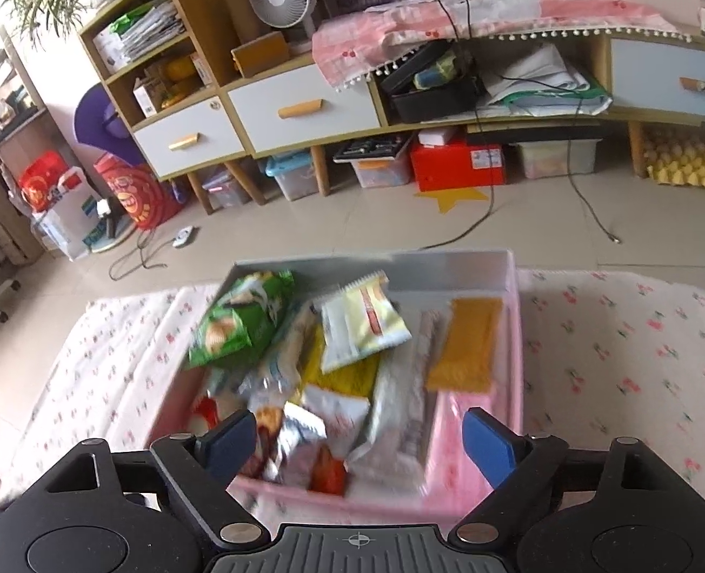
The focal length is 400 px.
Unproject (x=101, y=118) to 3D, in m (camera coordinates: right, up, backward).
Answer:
(-0.841, 0.582, -1.086)

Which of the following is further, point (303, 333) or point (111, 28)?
point (111, 28)

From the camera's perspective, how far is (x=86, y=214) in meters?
1.484

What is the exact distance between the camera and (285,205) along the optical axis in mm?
1189

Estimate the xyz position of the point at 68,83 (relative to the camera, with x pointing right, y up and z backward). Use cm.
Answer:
(-117.4, 87.2, -121.3)

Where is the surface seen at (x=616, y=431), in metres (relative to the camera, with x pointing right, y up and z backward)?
(0.170, -0.090, -0.207)

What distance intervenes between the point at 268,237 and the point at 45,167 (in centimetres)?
116.3

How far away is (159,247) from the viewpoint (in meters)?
1.278

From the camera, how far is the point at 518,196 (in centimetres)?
89.9

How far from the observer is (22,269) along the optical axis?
1.875 m

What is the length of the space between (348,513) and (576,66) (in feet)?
3.333

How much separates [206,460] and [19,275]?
265.6 cm

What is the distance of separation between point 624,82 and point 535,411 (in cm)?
81.4

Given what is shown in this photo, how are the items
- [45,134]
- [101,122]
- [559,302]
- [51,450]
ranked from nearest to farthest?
1. [559,302]
2. [51,450]
3. [101,122]
4. [45,134]

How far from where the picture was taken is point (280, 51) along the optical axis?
85.9 cm

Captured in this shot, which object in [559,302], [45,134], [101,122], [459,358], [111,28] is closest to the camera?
[459,358]

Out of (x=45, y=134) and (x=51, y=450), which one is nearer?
(x=51, y=450)

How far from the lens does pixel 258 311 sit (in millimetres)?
299

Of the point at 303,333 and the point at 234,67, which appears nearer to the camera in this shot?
the point at 303,333

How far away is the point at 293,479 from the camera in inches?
8.91

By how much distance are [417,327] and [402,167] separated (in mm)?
820

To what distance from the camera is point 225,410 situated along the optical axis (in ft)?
0.925

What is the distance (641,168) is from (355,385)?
0.976m
